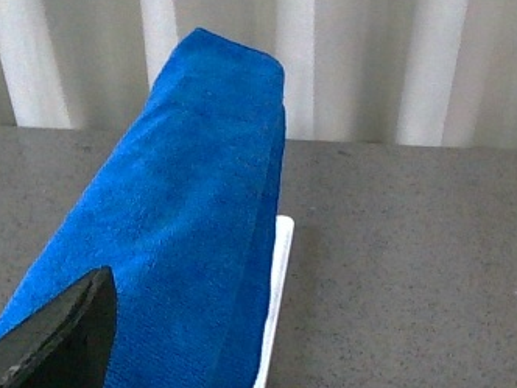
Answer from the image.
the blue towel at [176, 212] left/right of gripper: Left
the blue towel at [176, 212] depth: 33.6 cm
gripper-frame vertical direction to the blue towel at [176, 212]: Down
